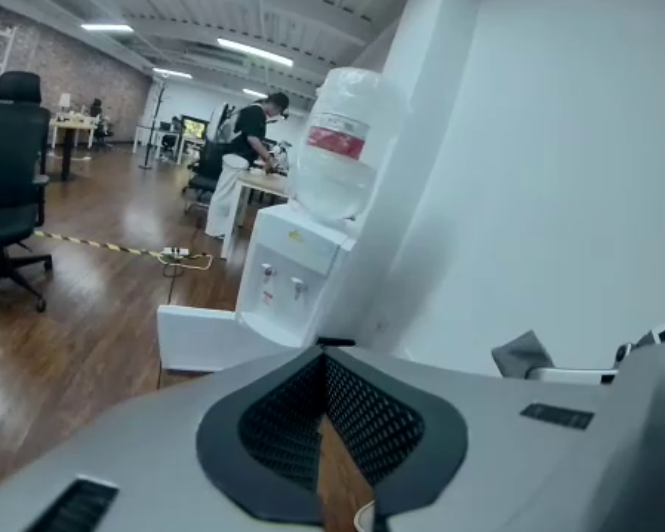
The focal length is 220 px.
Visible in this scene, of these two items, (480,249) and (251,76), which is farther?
(251,76)

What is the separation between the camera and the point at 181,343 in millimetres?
788

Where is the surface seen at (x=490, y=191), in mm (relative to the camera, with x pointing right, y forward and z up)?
(573, 681, 251)

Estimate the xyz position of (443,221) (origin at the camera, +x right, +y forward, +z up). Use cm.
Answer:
(47.6, 88.8, 18.1)

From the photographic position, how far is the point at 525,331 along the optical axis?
52.6cm

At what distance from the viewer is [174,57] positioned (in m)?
2.719

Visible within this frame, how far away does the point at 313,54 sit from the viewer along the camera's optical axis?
290.4 cm

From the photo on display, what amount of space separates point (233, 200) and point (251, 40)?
3.475 meters

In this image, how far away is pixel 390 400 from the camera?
0.225 feet

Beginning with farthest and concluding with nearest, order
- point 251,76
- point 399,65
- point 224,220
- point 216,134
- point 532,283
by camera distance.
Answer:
point 251,76
point 224,220
point 216,134
point 399,65
point 532,283

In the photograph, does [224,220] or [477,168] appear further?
[224,220]

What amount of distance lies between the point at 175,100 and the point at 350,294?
518.1 centimetres

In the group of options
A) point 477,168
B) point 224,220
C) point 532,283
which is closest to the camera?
point 532,283

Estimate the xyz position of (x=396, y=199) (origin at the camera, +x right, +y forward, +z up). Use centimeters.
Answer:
(30.8, 102.0, 31.6)

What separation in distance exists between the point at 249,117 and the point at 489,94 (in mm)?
1760

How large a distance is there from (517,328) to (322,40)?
4151 millimetres

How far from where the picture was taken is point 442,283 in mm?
857

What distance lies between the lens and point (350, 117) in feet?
1.652

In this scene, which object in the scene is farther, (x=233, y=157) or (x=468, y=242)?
(x=233, y=157)

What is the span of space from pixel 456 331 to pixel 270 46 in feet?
15.489

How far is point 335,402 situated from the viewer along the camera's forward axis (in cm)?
9.6

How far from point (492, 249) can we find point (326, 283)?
56.2 centimetres

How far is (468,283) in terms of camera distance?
74.0 centimetres
